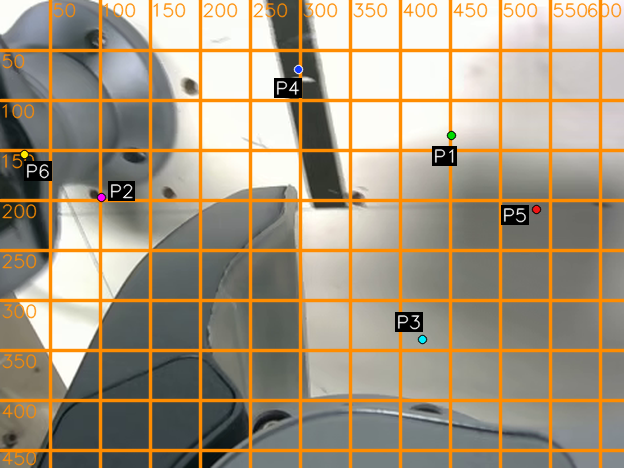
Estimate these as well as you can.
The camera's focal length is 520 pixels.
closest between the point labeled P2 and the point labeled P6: The point labeled P6.
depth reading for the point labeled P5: 0.241 m.
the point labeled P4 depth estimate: 0.243 m.
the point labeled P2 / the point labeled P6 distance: 0.119 m.
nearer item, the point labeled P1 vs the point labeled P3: The point labeled P1.
